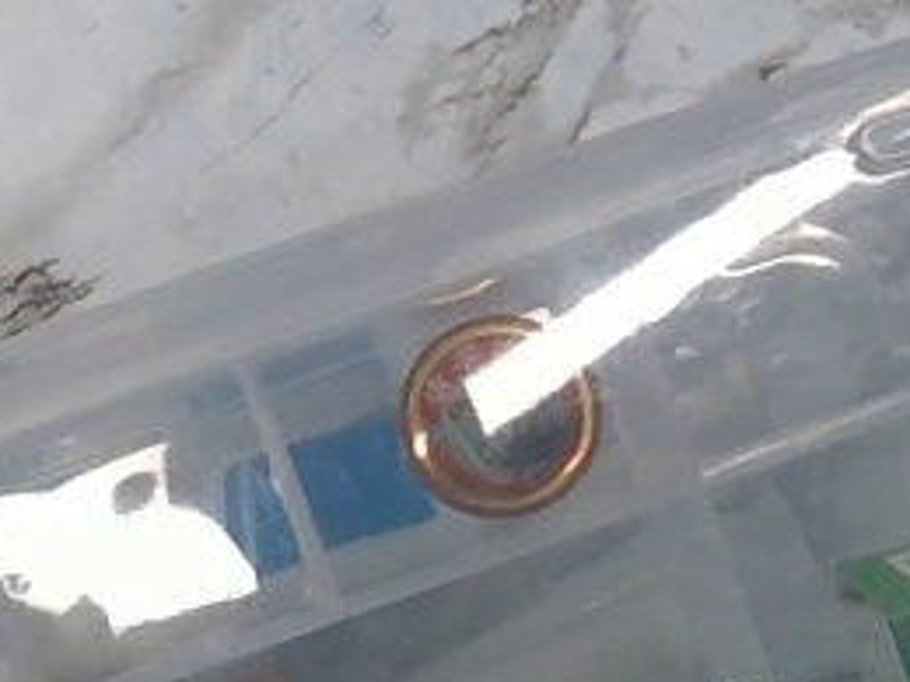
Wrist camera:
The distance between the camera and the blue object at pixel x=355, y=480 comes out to 15.7cm.
